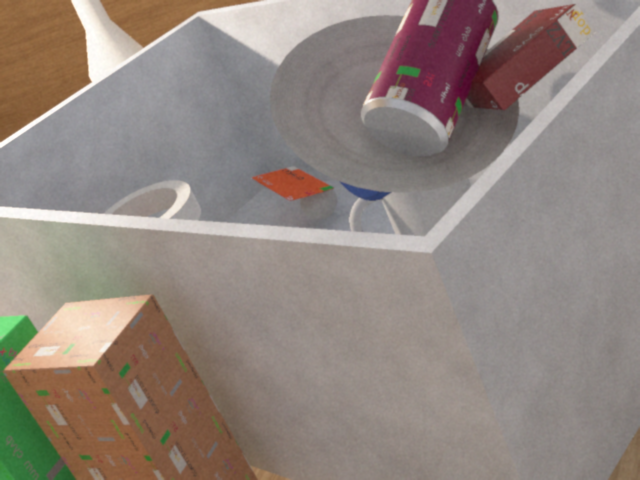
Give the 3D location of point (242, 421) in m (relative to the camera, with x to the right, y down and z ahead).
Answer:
(-0.055, 0.130, 0.687)

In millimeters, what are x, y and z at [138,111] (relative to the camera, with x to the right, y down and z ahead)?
(-194, -137, 1025)

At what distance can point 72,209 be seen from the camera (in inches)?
38.38

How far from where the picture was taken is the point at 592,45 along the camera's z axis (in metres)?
0.79

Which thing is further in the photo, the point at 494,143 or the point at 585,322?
the point at 494,143

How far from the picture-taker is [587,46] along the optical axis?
790mm

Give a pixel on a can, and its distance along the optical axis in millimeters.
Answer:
(428, 74), 663 millimeters

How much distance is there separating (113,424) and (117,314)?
0.07 m

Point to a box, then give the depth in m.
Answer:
(527, 55), 0.670 m

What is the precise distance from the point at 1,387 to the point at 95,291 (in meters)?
0.12

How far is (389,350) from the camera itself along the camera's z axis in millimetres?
516

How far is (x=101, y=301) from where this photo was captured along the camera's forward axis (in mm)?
617

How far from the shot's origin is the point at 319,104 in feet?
2.44

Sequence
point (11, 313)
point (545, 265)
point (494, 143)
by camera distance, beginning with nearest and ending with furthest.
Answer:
point (545, 265) < point (494, 143) < point (11, 313)

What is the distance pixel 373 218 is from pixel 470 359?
0.51 m

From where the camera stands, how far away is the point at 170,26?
3.98 meters

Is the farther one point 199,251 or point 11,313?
point 11,313

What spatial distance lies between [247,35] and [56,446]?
0.56 meters

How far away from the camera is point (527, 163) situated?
19.66 inches
